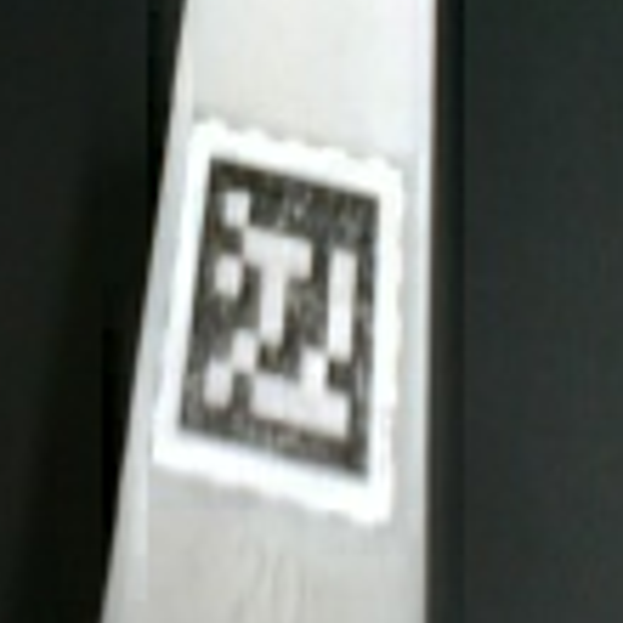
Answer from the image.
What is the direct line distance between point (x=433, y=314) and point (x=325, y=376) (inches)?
1.7 in
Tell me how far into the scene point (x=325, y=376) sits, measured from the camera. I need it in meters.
0.092 m
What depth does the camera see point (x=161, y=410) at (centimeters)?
8.9 cm
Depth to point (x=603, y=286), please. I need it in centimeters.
13.7 cm
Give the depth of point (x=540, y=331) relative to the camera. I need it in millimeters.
134 mm
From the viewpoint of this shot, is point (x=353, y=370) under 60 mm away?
no
